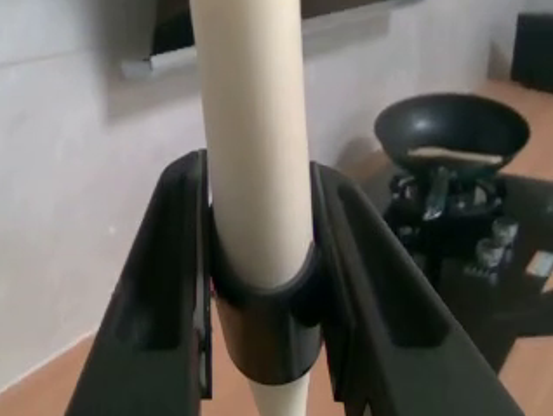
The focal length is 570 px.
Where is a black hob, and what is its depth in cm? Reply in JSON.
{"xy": [484, 249], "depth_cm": 88.2}
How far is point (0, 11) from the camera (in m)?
0.622
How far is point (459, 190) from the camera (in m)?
0.990
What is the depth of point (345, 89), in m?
1.181
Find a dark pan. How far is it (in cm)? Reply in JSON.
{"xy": [465, 122], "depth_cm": 115.9}
